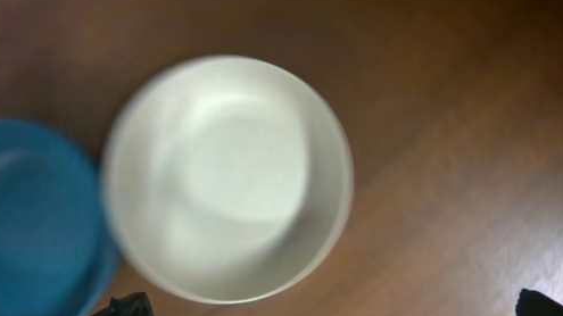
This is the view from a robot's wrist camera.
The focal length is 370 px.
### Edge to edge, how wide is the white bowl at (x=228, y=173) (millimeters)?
209mm

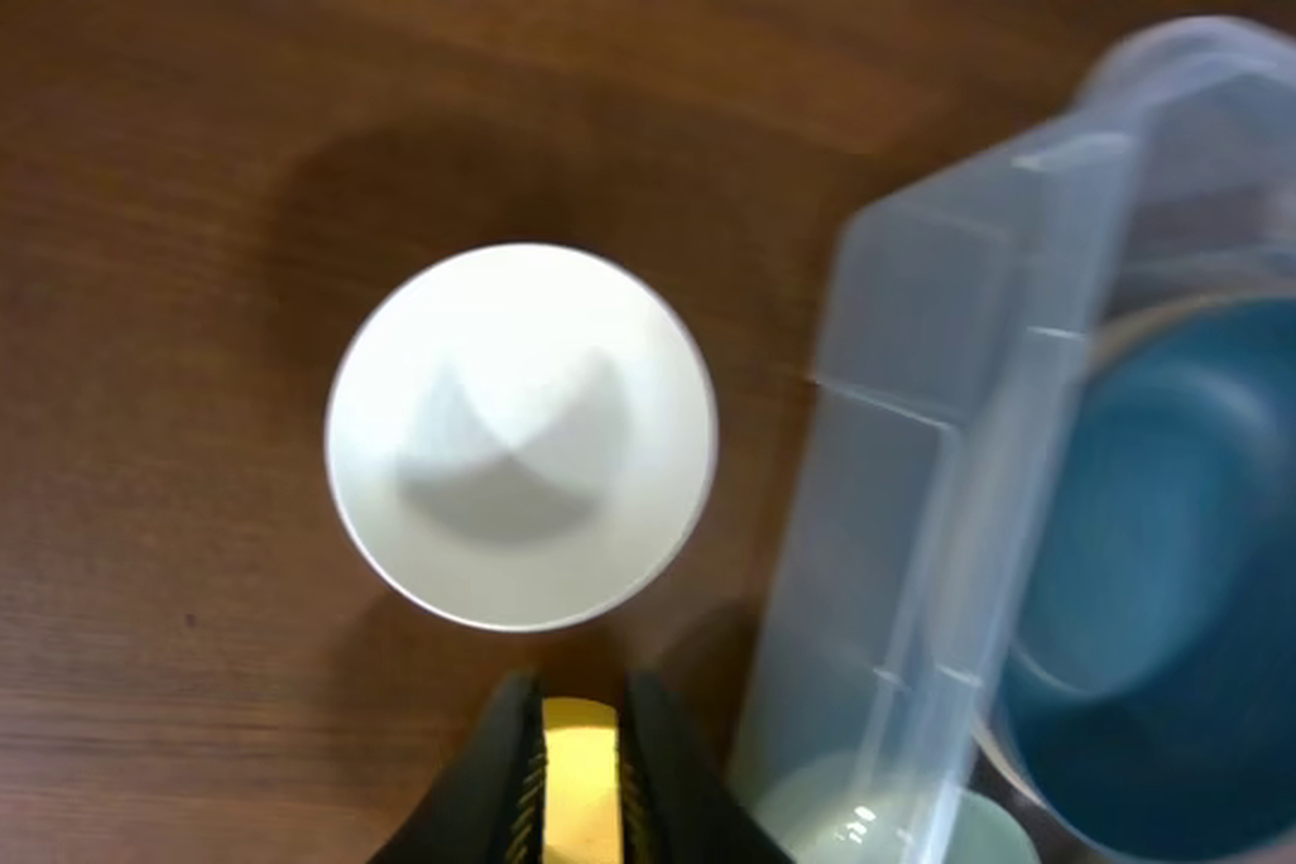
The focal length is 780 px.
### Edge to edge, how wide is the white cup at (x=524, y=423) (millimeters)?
121mm

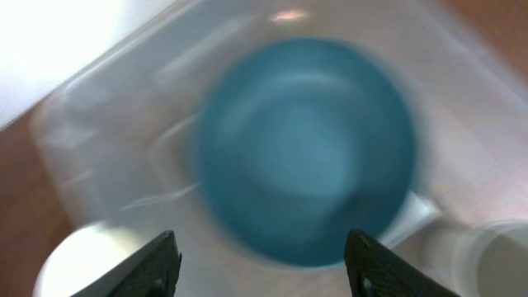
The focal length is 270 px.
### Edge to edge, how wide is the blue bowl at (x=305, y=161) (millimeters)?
196mm

